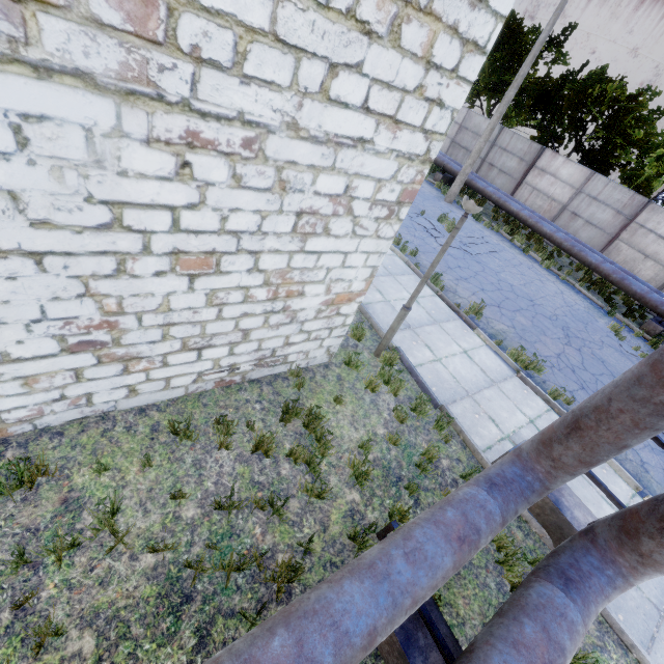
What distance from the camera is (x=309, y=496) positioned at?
14.2 ft

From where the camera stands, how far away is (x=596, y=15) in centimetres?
6269

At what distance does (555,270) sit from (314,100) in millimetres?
15894

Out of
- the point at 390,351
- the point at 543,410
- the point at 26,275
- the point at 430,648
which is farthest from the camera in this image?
the point at 543,410

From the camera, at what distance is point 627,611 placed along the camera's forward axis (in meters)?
4.70

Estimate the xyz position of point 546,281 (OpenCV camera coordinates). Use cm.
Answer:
(889, -209, 1377)

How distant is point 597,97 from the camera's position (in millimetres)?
18188

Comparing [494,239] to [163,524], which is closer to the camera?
[163,524]

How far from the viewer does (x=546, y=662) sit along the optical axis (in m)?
2.76

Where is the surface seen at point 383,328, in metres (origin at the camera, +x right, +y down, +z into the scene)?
(1.17, -0.08, 7.55)

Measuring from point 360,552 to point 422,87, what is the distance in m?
5.16

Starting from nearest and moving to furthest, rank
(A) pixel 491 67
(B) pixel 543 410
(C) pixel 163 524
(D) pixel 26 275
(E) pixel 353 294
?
(D) pixel 26 275 < (C) pixel 163 524 < (E) pixel 353 294 < (B) pixel 543 410 < (A) pixel 491 67

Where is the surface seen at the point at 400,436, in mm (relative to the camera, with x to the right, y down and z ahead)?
(1156, 1747, 5562)

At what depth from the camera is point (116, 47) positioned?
200 centimetres

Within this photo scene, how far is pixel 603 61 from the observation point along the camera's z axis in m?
64.5

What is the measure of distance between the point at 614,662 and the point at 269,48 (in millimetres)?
7569

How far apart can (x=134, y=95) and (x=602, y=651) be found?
7613 mm

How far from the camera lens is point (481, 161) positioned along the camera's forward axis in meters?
20.6

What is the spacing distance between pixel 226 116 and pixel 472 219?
16.9 m

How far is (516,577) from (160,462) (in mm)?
4774

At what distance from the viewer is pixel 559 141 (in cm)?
2112

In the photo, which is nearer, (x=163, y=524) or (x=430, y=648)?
(x=430, y=648)

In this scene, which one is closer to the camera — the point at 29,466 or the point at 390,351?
the point at 29,466
